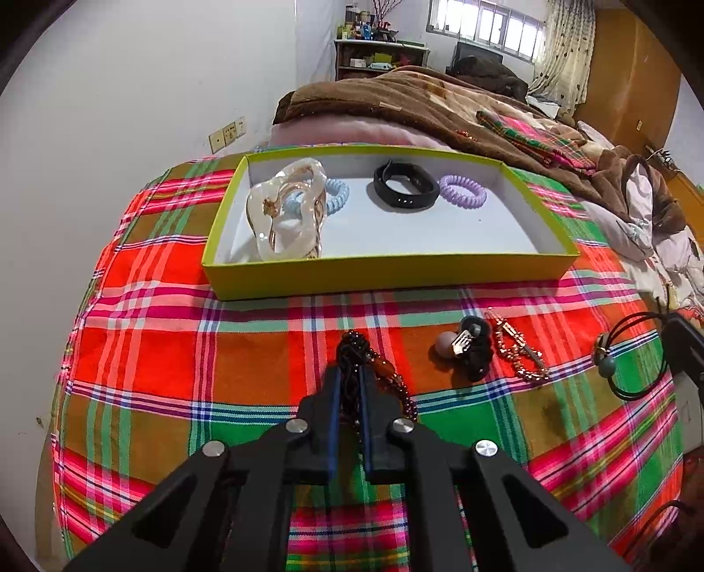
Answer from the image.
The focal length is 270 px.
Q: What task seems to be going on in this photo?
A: Putting small accessories into a box
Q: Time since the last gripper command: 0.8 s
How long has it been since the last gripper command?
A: It has been 0.8 s since the last gripper command.
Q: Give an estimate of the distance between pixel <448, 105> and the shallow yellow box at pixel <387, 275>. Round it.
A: around 0.71 metres
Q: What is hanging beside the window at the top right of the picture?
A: A patterned curtain
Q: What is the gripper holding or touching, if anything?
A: The gripper seems to be closing on a dark beaded string.
